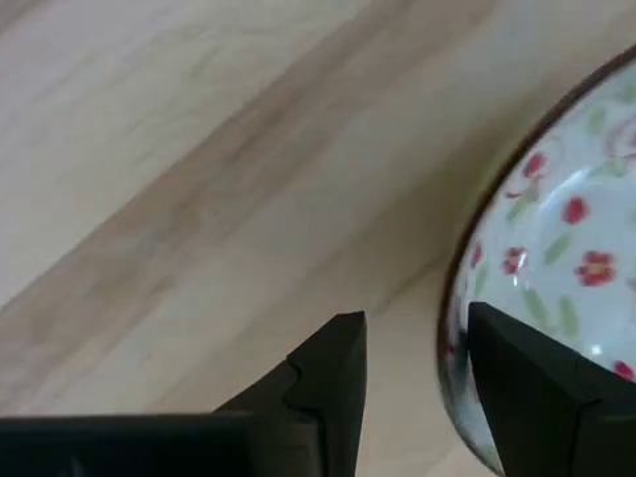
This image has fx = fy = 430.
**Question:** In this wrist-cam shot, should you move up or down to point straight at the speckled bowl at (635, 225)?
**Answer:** Up.

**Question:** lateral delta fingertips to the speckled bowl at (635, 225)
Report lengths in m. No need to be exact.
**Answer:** 0.07m right.

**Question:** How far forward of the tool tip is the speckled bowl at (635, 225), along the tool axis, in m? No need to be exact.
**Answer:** 0.03m.

